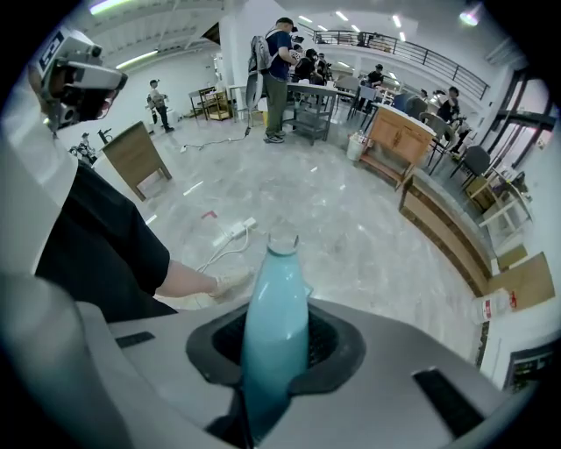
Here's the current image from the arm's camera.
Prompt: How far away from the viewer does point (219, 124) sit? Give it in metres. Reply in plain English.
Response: That's 2.505 m.

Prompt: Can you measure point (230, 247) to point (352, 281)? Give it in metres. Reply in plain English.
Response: Estimated: 0.837 m.

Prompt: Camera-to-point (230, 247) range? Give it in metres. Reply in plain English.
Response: About 0.866 m from the camera.

